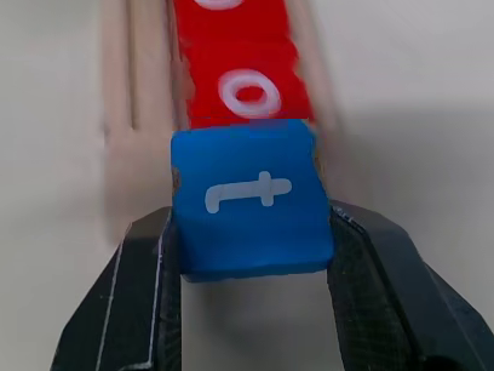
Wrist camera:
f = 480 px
Looking at the blue block at pixel [239, 232], how wide is it? Give it in m.
Approximately 0.030 m
Hey, which is nearer the camera, the blue block at pixel [239, 232] or the long pale wooden tray at pixel [144, 80]?
The blue block
